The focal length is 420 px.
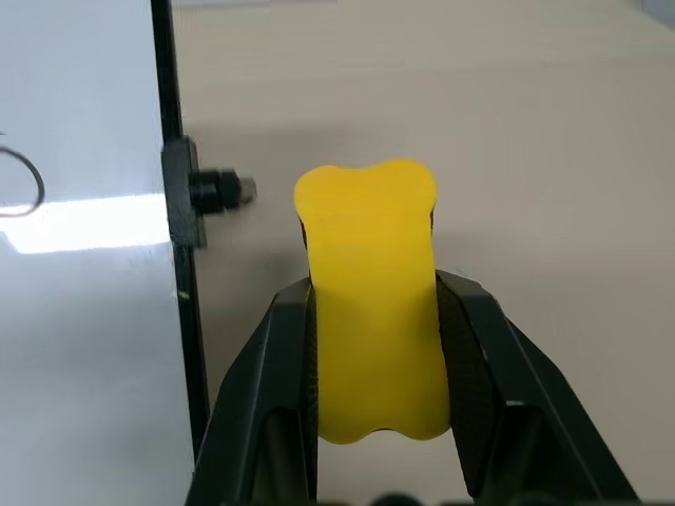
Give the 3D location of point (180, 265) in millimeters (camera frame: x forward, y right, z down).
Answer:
(116, -42, 3)

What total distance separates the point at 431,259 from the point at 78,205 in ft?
0.32

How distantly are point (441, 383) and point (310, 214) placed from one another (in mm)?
46

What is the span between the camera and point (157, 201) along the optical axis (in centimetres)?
11.8

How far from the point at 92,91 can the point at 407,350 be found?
0.11m

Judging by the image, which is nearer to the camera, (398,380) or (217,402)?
(217,402)

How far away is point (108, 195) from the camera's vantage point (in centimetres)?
11.7

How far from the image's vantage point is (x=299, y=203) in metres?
0.10

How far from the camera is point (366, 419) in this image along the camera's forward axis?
0.09 metres

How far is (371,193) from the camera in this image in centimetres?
9.7

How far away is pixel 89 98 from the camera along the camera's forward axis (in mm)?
118

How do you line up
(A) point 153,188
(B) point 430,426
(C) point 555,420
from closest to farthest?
(C) point 555,420, (B) point 430,426, (A) point 153,188

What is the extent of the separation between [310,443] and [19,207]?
4.13 inches

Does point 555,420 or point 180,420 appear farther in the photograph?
point 180,420

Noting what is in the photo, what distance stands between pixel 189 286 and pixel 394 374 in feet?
0.20

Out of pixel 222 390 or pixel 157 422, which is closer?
pixel 222 390

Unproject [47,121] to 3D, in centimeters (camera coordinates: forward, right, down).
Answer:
(11.6, -8.0, -3.7)

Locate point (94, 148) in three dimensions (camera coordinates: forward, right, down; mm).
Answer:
(117, -67, -30)

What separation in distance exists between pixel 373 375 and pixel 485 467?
1.08 inches

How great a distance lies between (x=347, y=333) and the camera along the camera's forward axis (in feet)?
0.29

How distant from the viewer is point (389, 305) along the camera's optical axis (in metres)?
0.09

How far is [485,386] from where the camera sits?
0.216ft

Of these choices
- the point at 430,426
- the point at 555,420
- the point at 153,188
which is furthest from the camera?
the point at 153,188
